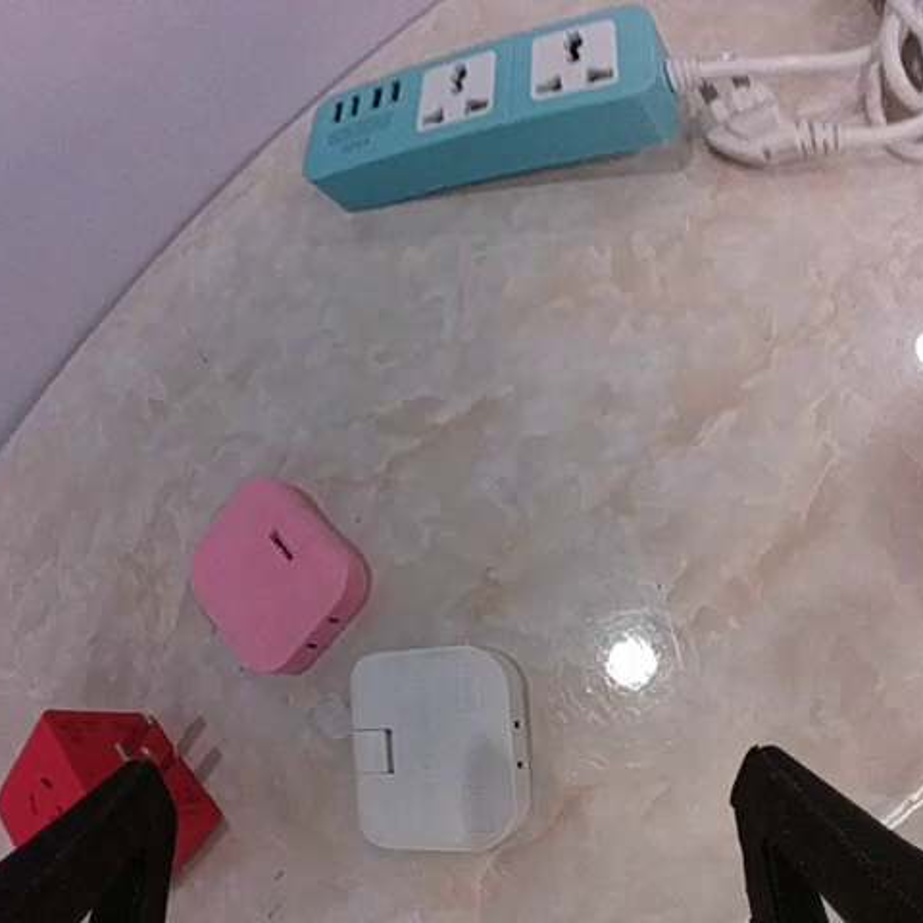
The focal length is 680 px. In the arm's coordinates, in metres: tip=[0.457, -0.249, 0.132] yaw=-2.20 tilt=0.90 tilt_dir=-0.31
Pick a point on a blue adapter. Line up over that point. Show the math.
Blue adapter: at (575, 91)
Spot straight below the gripper: (590, 753)
Gap right in the image ≈ 0.030 m, ignoring height (the point only appears left of the landing spot because of the viewpoint)
Gap up in the image ≈ 0.212 m
Image right, in the arm's axes = (cos(yaw), sin(yaw)) = (cos(-2.20), sin(-2.20)) = (-0.589, -0.808)
Image up, in the arm's axes = (-sin(yaw), cos(yaw)) = (0.808, -0.589)
Move = gap right × image right + gap up × image up = 0.030 × (-0.589, -0.808) + 0.212 × (0.808, -0.589) = (0.154, -0.149) m
Target = tip + move = (0.457, -0.249) + (0.154, -0.149) = (0.611, -0.398) m
Length of the move = √(0.154² + (-0.149)²) = 0.214 m
Lined up already (within 0.02 m)? 0.214 ≥ 0.02, so no
